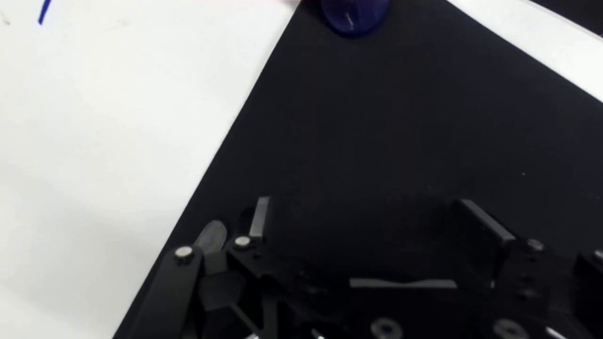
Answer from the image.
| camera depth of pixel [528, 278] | 3.7 inches |
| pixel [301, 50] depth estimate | 6.0 inches |
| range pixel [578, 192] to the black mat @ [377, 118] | 4.2 inches |
